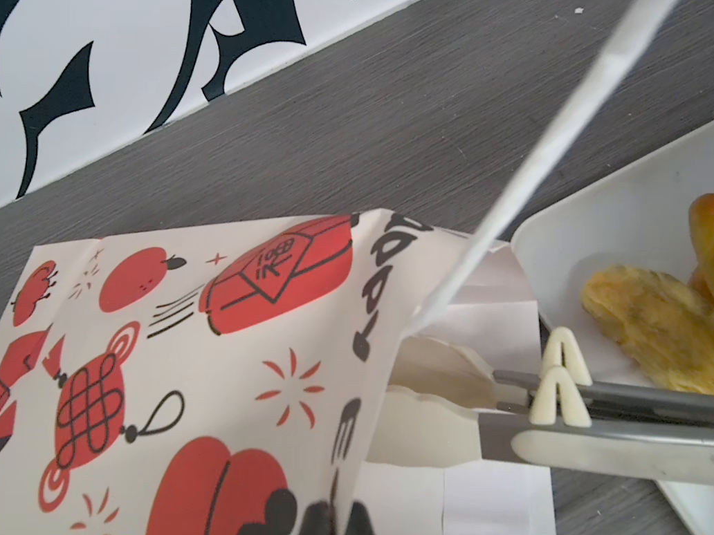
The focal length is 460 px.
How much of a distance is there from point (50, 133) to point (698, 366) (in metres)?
0.542

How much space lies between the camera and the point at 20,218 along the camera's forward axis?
0.427 meters

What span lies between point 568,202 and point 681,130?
0.107m

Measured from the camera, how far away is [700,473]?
154 mm

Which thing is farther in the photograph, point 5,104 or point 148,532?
point 5,104

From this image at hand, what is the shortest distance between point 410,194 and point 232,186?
156 millimetres

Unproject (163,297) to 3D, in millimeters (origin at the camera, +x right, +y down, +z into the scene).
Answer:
(-74, 11, 173)

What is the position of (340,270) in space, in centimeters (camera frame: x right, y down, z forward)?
(-0.5, 0.1, 13.1)

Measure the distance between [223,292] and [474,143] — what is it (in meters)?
0.283

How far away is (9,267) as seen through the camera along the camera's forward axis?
1.311 feet

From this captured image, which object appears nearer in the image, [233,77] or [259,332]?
[259,332]

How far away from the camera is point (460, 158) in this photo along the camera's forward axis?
0.375 metres

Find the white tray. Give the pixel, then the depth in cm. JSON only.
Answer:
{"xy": [606, 232], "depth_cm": 32.3}

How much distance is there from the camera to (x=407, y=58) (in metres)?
0.439

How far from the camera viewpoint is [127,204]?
16.26 inches

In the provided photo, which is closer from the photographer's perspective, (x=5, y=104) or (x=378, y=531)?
(x=378, y=531)

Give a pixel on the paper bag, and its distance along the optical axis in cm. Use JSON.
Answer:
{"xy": [118, 446], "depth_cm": 13.9}

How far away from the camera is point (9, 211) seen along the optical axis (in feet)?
1.424

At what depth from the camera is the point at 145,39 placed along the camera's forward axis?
41.9 cm
